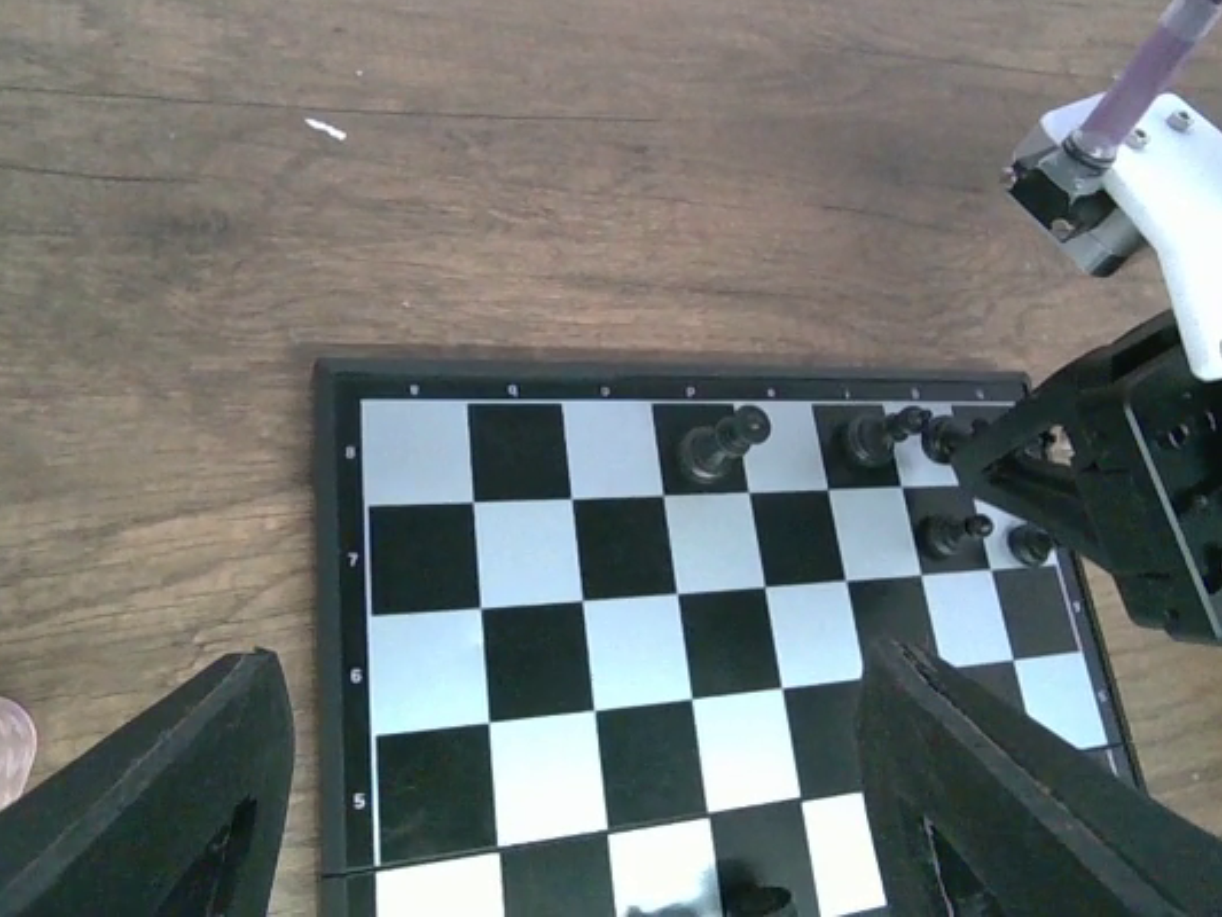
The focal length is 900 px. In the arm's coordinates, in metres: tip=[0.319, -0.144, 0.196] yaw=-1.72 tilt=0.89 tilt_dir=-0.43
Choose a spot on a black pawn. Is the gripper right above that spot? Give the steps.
Black pawn: pixel (711, 448)
Going straight down, the gripper lands at: (381, 738)
Offset right in the picture ≈ 0.097 m
Offset up in the picture ≈ 0.087 m
Picture right, in the arm's axes = (cos(yaw), sin(yaw)) = (cos(-1.72), sin(-1.72)) = (-0.149, -0.989)
Picture up, in the arm's axes = (-sin(yaw), cos(yaw)) = (0.989, -0.149)
Move = offset right · picture right + offset up · picture up = 0.097 · (-0.149, -0.989) + 0.087 · (0.989, -0.149) = (0.072, -0.109) m
New position = tip + move = (0.319, -0.144) + (0.072, -0.109) = (0.391, -0.253) m
Length of the move = √(0.072² + (-0.109)²) = 0.131 m
Lined up (within 0.02 m)? 0.131 ≥ 0.02, so no
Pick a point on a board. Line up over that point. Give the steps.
Board: pixel (590, 654)
Going straight down, the gripper lands at: (381, 738)
Offset right in the picture ≈ 0.060 m
Offset up in the picture ≈ 0.024 m
Picture right, in the arm's axes = (cos(yaw), sin(yaw)) = (cos(-1.72), sin(-1.72)) = (-0.149, -0.989)
Picture up, in the arm's axes = (-sin(yaw), cos(yaw)) = (0.989, -0.149)
Move = offset right · picture right + offset up · picture up = 0.060 · (-0.149, -0.989) + 0.024 · (0.989, -0.149) = (0.015, -0.063) m
New position = tip + move = (0.319, -0.144) + (0.015, -0.063) = (0.334, -0.207) m
Length of the move = √(0.015² + (-0.063)²) = 0.065 m
Lined up before the move (within 0.02 m)? 0.065 ≥ 0.02, so no
